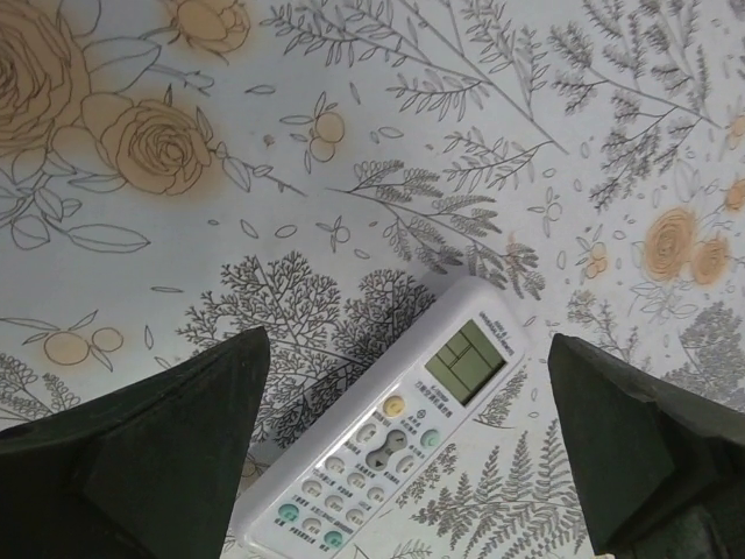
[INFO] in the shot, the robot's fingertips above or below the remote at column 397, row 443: Above.
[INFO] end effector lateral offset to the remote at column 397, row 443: Left 0.5 centimetres.
